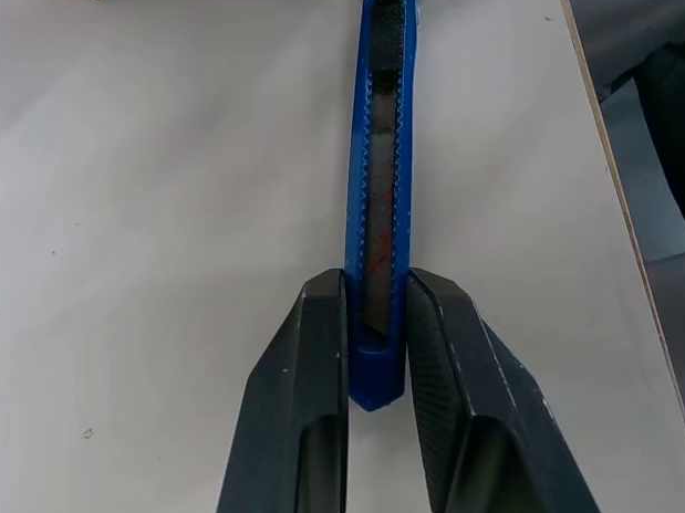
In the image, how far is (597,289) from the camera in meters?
0.101

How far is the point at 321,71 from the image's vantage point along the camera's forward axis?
4.63 inches

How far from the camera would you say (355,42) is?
0.389 ft

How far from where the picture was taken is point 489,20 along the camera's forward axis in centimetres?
12.3

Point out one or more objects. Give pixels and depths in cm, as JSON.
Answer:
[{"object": "cutter", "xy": [377, 208], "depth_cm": 10.0}]

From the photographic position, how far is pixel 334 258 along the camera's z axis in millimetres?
101

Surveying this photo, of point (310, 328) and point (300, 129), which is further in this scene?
point (300, 129)

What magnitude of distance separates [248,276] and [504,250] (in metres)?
0.062

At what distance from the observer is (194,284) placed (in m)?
0.111

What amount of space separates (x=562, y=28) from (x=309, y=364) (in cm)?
11.7

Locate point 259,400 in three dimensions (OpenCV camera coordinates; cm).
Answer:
(-1.2, 2.1, 6.3)

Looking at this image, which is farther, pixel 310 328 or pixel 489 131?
pixel 489 131

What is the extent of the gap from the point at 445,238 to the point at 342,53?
5.8 cm

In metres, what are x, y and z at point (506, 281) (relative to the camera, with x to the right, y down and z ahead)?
(0.039, 0.006, 0.102)

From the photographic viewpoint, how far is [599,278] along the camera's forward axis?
0.332 ft

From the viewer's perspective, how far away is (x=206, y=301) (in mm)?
108

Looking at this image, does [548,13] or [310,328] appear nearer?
[310,328]

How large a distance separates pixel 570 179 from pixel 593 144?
0.012 meters
